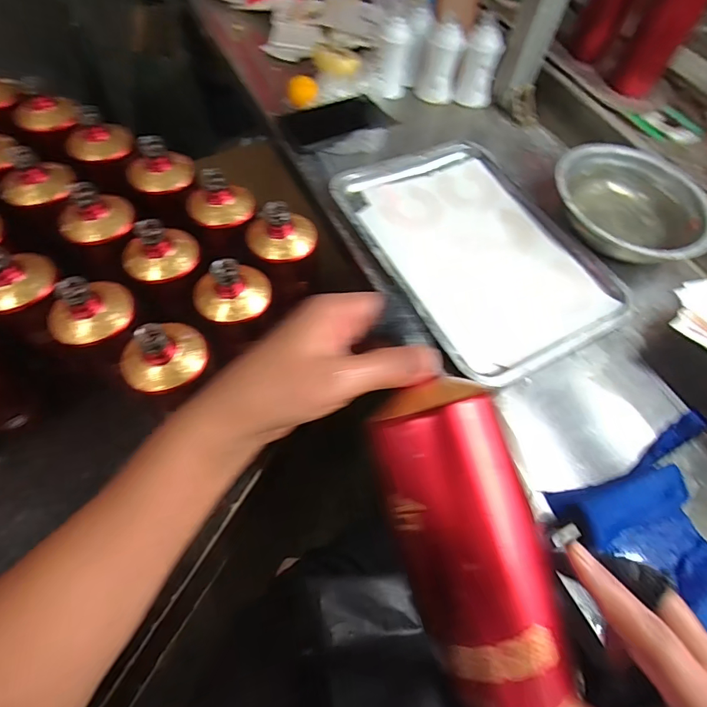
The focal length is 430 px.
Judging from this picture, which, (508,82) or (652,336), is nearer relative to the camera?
(652,336)

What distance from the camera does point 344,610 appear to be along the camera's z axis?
1.096ft

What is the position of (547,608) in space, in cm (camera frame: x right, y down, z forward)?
(10.2, 13.4, 22.5)

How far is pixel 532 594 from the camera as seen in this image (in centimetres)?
22.6

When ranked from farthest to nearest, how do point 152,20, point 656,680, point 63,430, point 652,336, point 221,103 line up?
1. point 221,103
2. point 152,20
3. point 63,430
4. point 652,336
5. point 656,680

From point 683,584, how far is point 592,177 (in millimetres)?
510

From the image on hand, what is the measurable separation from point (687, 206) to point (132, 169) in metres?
0.73

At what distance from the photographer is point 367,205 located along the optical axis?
56.9 cm

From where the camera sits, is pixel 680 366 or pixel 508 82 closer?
pixel 680 366

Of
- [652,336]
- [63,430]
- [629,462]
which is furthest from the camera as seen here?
[63,430]

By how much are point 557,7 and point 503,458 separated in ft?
2.28

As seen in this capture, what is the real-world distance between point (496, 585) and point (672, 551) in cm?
23.7

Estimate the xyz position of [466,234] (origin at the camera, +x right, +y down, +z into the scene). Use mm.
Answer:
(149, -157, 565)

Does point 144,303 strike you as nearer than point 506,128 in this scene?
Yes

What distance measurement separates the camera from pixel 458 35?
2.169 feet

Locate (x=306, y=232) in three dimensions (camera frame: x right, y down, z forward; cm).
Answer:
(-5.5, -14.0, 49.5)

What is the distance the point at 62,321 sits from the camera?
0.42 m

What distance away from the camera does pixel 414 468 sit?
0.762ft

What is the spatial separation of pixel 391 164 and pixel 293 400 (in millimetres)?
502

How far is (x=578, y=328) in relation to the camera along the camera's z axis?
486 millimetres

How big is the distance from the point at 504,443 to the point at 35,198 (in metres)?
0.59

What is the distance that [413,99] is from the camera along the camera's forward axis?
0.74m

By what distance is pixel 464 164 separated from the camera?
24.79 inches
